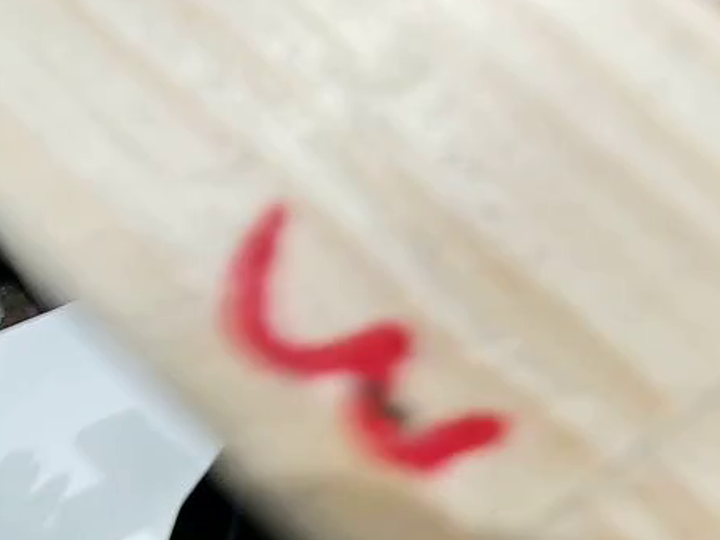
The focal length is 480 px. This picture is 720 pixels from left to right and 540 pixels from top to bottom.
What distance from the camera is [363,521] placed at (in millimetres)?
64

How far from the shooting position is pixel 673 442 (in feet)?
0.209

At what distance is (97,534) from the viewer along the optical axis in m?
0.245

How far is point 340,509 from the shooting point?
0.208ft

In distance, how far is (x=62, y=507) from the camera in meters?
0.262

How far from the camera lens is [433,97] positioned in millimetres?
70

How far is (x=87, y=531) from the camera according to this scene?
248mm

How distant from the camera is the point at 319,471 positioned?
0.064m

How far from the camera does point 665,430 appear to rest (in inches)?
2.52
